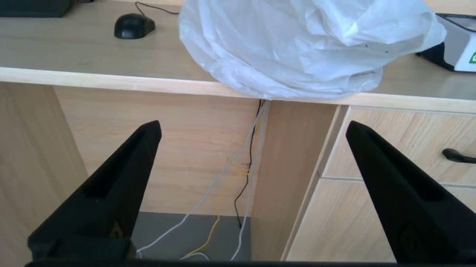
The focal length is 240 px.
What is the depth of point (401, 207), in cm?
8.6
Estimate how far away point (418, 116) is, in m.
0.289
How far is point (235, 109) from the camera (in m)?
0.821
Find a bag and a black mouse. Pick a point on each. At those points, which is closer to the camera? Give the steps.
Bag: pixel (341, 50), depth ≈ 20.9 cm
Black mouse: pixel (134, 26), depth ≈ 39.6 cm
Depths: 20.9 < 39.6
Closer: bag
